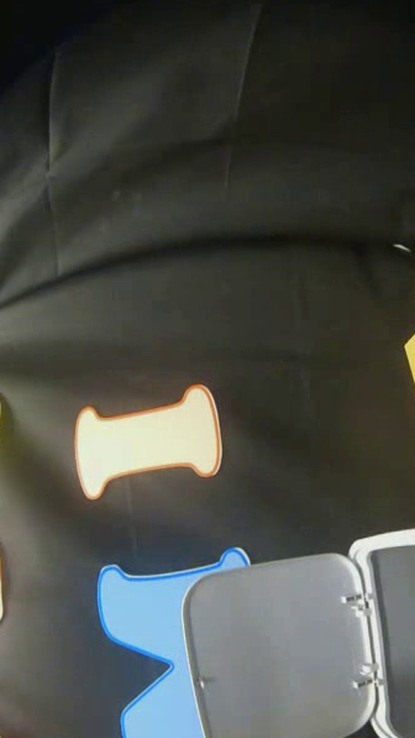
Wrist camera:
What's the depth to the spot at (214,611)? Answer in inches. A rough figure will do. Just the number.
12

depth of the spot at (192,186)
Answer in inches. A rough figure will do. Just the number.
28

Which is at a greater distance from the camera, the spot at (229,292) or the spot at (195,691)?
spot at (229,292)

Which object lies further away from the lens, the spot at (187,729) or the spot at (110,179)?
spot at (110,179)

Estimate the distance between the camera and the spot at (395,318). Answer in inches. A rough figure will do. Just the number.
29

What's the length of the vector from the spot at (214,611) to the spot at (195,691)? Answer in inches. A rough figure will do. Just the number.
3

